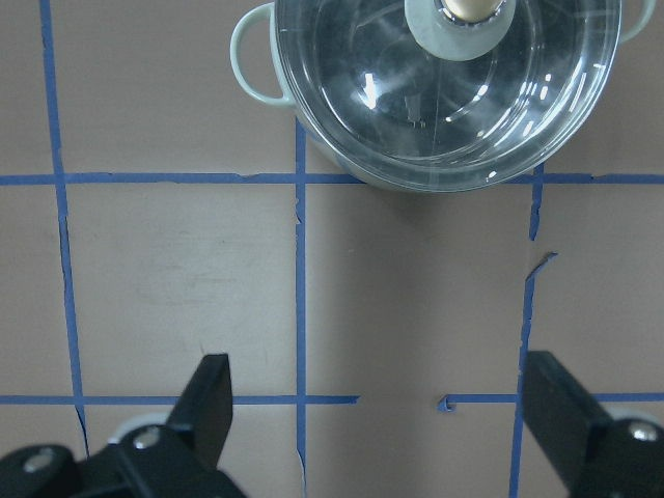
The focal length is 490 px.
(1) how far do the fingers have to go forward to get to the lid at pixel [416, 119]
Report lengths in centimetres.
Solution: 30.3 cm
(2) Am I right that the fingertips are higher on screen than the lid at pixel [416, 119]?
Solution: no
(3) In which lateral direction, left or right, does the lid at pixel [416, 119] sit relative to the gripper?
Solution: right
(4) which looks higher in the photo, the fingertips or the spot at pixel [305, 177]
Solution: the spot at pixel [305, 177]
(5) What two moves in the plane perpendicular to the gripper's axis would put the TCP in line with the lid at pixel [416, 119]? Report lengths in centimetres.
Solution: 5.0 cm right, then 9.3 cm up
